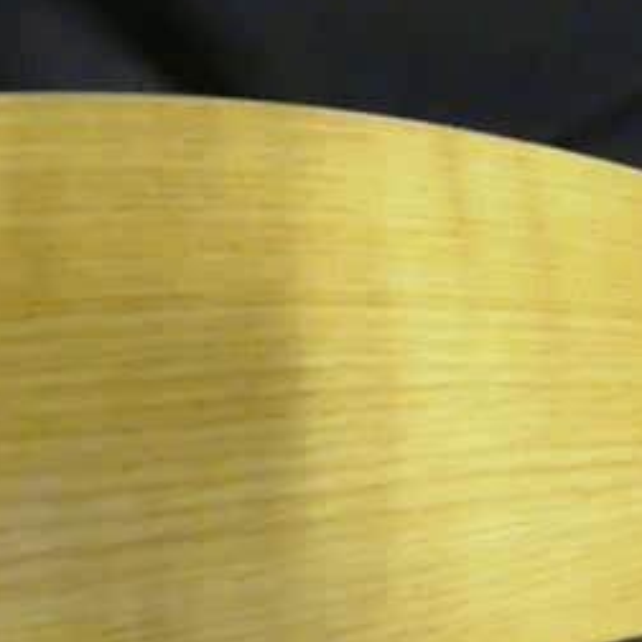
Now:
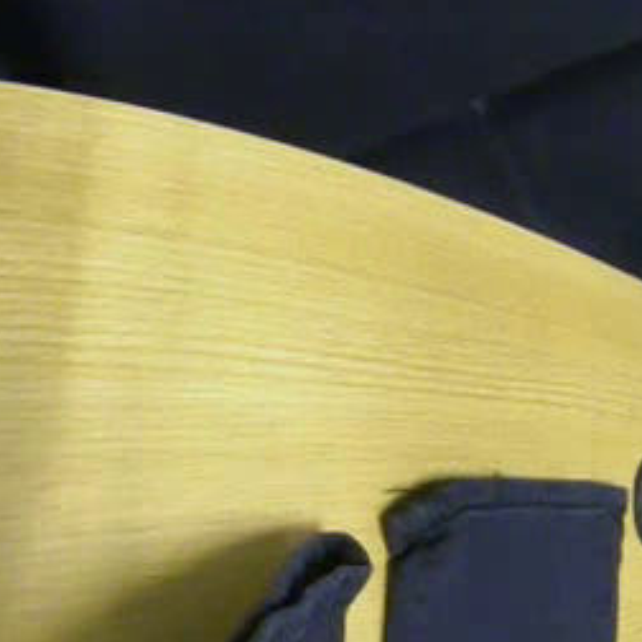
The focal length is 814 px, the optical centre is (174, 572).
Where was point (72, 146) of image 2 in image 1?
[290, 173]
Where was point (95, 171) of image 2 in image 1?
[319, 212]
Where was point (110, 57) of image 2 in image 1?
[275, 53]
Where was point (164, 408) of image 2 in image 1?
[457, 547]
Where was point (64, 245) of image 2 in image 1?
[296, 328]
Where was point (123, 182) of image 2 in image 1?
[360, 223]
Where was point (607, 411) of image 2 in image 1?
out of view
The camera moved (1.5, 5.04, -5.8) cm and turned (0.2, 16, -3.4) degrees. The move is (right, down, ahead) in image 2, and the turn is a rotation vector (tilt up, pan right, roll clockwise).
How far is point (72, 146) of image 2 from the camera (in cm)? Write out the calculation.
Same point in image 1: (290, 173)
Lens distortion: too large to triangulate
Depth ~ 20.5 cm
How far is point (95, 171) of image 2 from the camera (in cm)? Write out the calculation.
Same point in image 1: (319, 212)
Lens distortion: too large to triangulate
Depth ~ 21.0 cm
